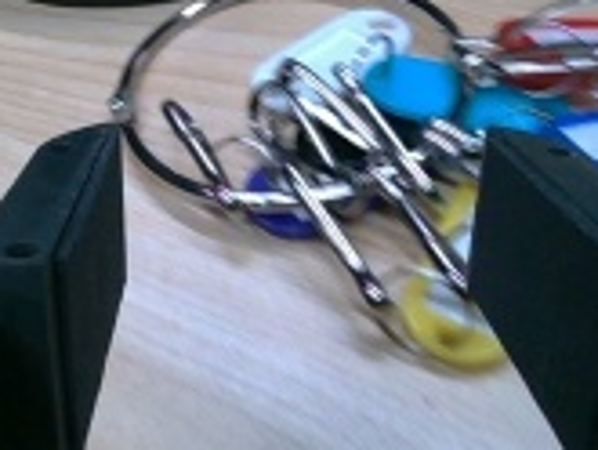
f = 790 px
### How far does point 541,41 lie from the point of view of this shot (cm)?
18.6

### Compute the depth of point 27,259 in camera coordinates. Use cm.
6.9

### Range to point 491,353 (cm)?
14.6

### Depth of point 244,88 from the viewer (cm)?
19.6

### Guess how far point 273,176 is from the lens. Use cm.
16.6

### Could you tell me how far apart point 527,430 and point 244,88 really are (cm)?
10.3

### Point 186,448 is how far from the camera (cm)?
13.9

